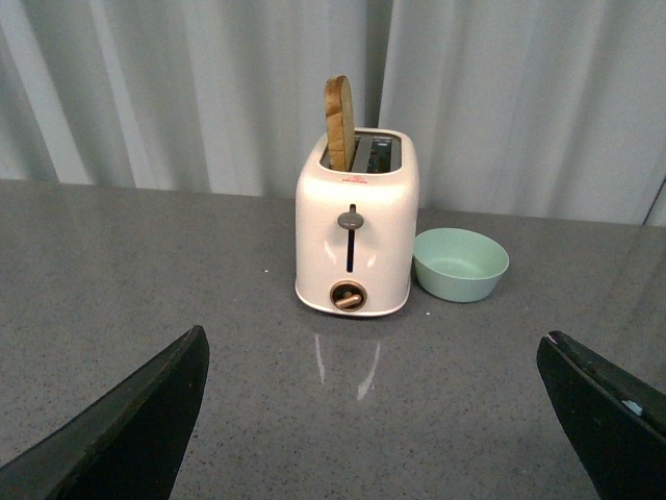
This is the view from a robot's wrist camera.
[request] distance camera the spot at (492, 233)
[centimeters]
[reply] Around 66.9 cm
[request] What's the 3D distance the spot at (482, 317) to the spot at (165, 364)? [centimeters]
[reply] Around 45.4 cm
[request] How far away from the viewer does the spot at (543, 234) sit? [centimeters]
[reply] Around 66.7 cm
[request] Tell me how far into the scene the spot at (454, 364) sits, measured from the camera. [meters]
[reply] Around 0.420 m
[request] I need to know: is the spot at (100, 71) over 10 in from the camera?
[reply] Yes
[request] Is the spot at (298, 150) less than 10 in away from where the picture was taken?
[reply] No
